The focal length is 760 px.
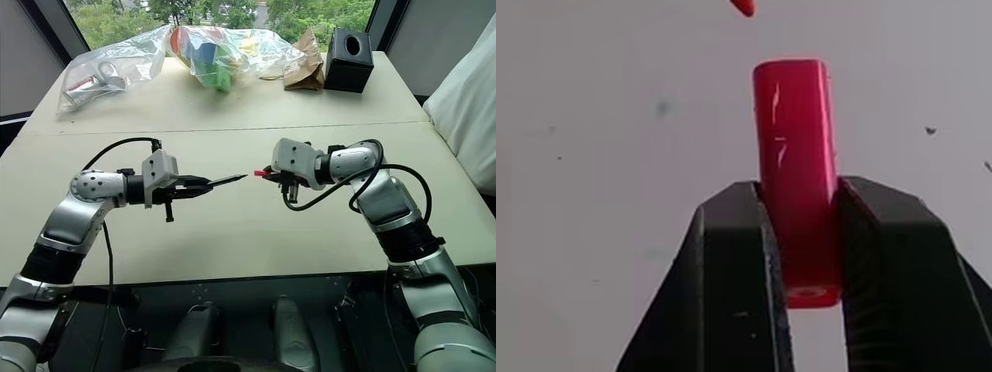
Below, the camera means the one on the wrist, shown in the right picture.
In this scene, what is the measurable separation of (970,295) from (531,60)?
14.2cm

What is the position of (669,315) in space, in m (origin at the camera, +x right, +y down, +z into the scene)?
(-0.007, 0.012, 0.070)

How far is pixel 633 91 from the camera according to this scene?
0.630 ft

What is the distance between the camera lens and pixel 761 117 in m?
0.103

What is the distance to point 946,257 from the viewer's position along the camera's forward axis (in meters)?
0.076

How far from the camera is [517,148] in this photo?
0.577ft

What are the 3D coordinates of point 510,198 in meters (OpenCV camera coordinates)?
(-0.053, 0.003, 0.170)

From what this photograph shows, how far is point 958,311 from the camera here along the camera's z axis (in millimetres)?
70

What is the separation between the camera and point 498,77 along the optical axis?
0.181 metres

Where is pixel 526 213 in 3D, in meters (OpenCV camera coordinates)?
(-0.050, 0.006, 0.170)

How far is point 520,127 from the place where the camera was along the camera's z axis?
17.8 centimetres

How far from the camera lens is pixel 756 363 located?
0.213 feet

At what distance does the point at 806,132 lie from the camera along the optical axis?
10.2 centimetres
